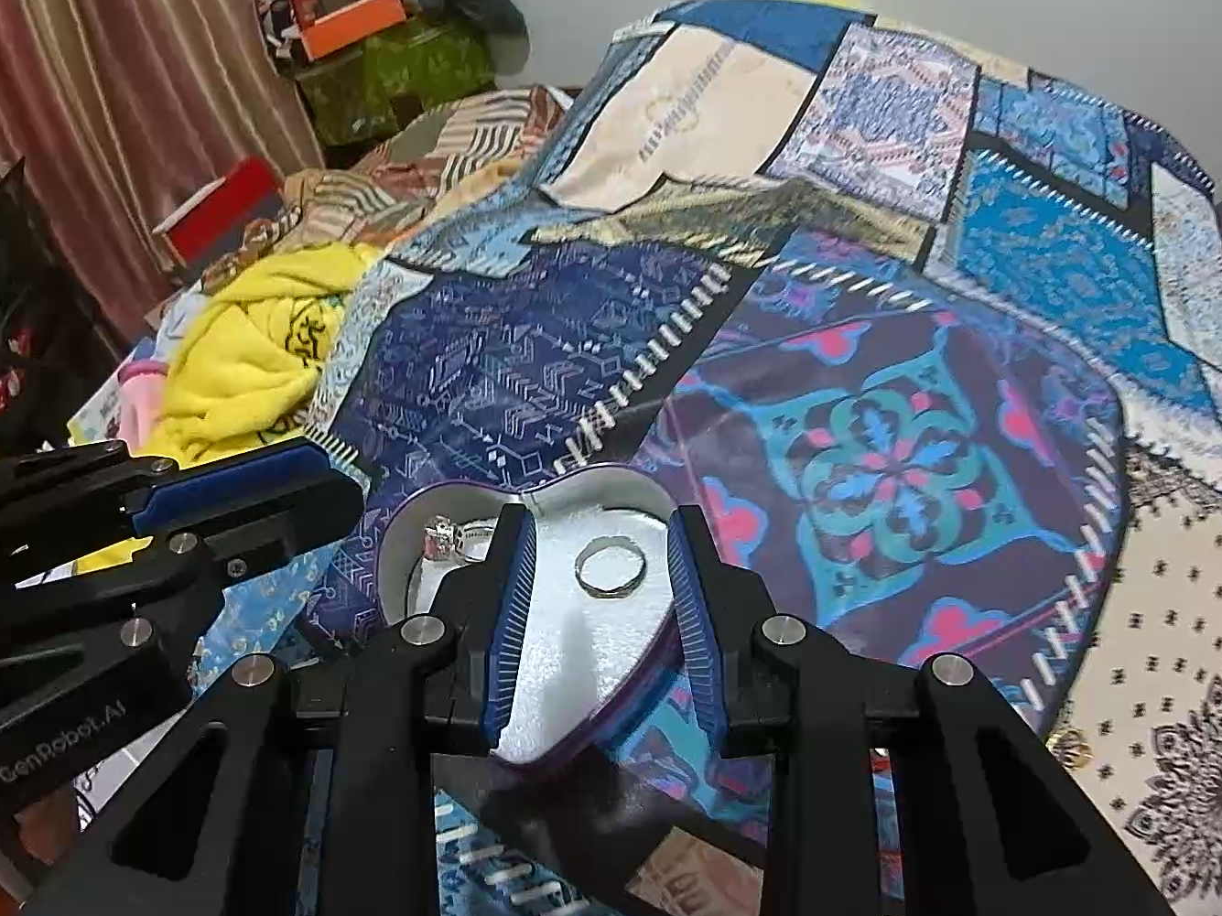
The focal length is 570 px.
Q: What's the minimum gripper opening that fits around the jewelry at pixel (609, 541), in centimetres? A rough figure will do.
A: 2 cm
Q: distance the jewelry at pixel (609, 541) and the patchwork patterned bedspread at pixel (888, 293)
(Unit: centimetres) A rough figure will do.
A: 18 cm
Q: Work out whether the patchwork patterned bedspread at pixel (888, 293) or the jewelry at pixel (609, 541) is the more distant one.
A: The patchwork patterned bedspread
